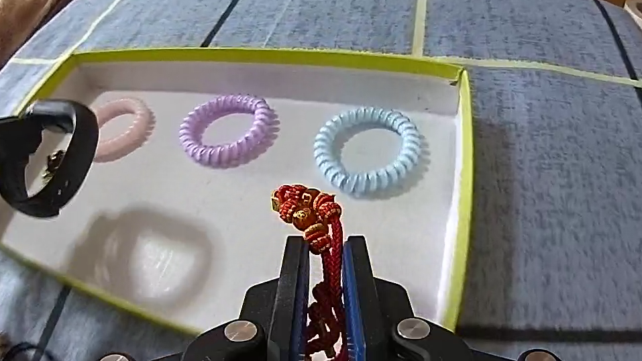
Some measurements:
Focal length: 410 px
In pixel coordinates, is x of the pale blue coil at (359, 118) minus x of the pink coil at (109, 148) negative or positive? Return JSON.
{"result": "positive"}
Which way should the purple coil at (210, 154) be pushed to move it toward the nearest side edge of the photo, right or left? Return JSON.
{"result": "left"}
